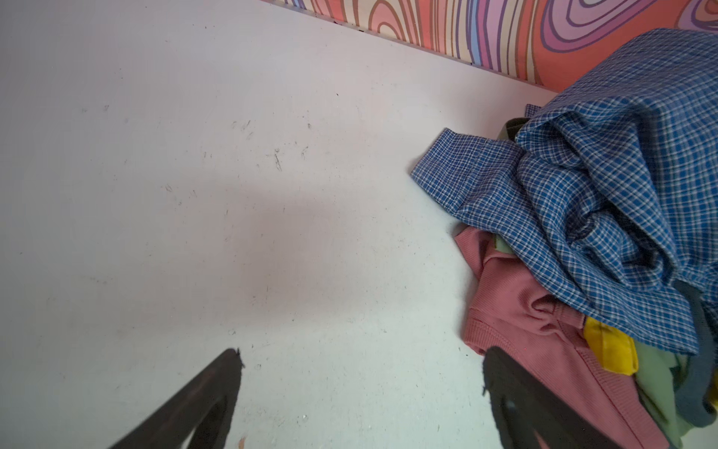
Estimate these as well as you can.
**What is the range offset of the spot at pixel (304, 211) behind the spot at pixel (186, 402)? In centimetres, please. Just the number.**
15.2

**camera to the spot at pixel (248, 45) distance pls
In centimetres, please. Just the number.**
27.2

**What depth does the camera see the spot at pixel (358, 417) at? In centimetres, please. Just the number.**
18.1

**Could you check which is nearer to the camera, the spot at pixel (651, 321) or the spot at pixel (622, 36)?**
spot at pixel (651, 321)

